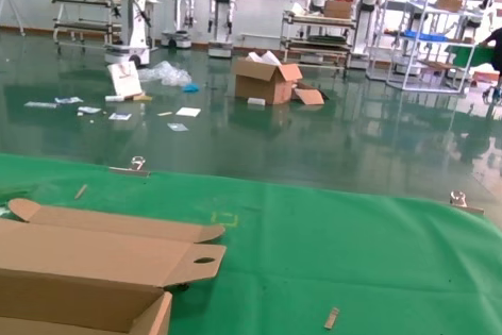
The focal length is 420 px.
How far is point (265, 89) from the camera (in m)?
4.11
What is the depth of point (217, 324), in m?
0.42
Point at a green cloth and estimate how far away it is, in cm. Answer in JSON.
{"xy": [420, 275], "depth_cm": 52.6}
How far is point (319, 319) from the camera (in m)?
0.44
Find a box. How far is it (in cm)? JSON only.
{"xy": [262, 80], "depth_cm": 408.2}
